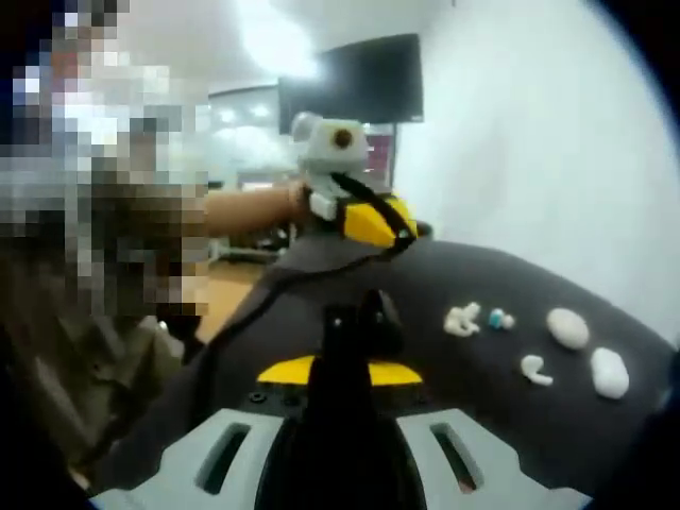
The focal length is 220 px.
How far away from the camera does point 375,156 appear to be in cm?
72.4

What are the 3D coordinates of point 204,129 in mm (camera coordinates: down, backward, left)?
(-1765, -2333, 1876)

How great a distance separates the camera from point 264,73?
7.286ft

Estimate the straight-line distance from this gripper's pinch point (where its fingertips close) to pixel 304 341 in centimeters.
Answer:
4.4

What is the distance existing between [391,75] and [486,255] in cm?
63.8

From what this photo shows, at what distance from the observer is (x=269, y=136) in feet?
8.203

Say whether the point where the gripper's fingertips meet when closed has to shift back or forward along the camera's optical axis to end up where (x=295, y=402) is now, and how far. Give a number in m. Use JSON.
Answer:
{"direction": "back", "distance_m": 0.059}

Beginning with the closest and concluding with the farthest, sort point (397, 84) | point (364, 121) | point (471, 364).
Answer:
point (471, 364) → point (397, 84) → point (364, 121)

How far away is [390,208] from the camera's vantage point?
0.675 ft

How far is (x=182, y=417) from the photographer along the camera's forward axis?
6.9 centimetres

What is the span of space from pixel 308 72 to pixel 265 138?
210.1 centimetres

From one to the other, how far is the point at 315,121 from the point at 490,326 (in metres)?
0.280

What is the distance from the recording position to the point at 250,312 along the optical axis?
18.1 cm

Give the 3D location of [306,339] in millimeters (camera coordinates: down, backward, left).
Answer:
(60, -154, 24)

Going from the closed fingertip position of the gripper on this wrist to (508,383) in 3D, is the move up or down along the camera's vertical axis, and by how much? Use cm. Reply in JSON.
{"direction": "down", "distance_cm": 3.0}

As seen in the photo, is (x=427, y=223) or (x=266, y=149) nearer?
(x=427, y=223)

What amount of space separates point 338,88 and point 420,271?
74.8cm

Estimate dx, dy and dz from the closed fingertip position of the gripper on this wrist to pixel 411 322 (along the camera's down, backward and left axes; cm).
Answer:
(0.3, -6.0, -5.2)

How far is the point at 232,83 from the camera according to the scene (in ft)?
7.345

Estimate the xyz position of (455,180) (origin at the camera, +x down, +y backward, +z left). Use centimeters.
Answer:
(-39.3, -100.5, -59.2)

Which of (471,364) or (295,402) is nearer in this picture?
(295,402)

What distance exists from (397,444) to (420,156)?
5.522 ft

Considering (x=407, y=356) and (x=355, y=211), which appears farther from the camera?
(x=355, y=211)

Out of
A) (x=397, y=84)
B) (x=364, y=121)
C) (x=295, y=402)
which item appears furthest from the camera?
(x=364, y=121)

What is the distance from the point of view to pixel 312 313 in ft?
0.630

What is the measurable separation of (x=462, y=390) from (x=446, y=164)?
4.090 ft

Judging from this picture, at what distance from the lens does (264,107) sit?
7.921 ft
